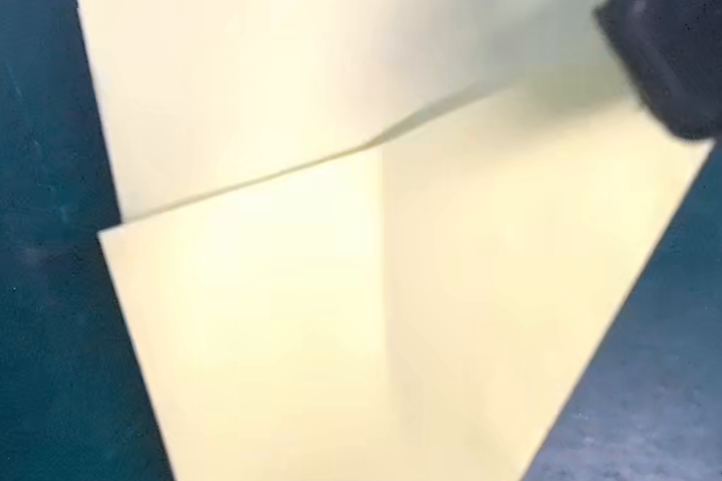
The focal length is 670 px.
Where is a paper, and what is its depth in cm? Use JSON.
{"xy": [370, 310], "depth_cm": 11.2}
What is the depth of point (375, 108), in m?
0.115
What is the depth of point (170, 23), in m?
0.121
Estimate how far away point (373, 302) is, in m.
0.112
